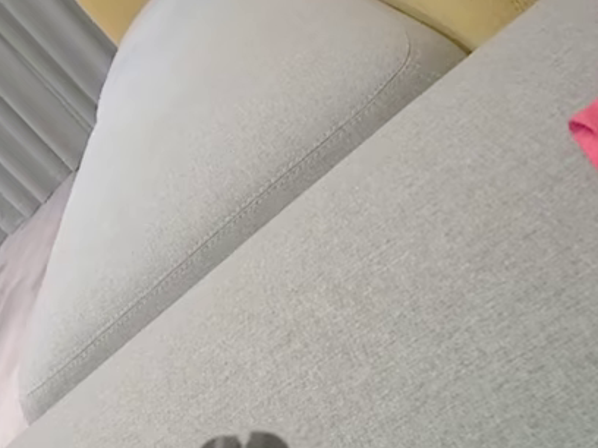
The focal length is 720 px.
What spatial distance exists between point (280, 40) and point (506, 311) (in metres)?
0.694

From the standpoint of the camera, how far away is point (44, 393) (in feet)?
2.286

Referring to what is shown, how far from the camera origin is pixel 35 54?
3.688 metres

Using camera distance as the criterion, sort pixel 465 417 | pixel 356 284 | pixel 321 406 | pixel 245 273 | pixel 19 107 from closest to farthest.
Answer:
pixel 465 417 → pixel 321 406 → pixel 356 284 → pixel 245 273 → pixel 19 107

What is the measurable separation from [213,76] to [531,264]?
0.747 m

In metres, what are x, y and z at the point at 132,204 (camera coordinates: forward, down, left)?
(0.792, -0.021, 0.179)

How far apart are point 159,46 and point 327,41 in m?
0.944

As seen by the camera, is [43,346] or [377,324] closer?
[377,324]

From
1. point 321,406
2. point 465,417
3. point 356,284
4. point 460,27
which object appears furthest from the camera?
point 460,27

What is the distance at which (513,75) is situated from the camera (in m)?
0.381

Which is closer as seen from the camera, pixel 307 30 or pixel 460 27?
pixel 460 27

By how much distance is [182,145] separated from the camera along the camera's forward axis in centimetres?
80.7

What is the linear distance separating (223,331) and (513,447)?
198 millimetres

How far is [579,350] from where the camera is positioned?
0.711 feet

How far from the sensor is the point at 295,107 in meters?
0.692

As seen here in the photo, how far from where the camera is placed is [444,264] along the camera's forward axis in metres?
0.288

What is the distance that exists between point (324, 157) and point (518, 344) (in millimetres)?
429

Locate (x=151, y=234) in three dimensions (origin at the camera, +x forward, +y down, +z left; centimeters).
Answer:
(71.5, 1.0, 14.4)

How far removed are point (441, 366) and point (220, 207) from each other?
44.6 cm

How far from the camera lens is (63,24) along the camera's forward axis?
12.048 ft

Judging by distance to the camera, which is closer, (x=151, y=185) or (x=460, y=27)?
(x=460, y=27)

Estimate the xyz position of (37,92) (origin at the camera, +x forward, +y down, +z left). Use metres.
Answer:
(3.748, -0.646, 1.308)

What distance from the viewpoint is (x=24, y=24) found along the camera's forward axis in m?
3.637
